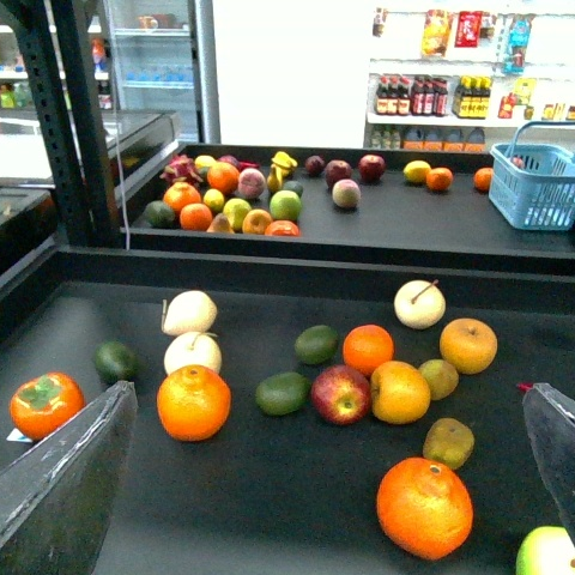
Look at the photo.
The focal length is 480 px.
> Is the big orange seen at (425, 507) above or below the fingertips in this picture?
Below.
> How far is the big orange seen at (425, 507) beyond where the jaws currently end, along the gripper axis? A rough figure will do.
~9 inches.
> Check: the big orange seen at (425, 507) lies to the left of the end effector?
No.
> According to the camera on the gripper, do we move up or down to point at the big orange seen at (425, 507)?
Down.
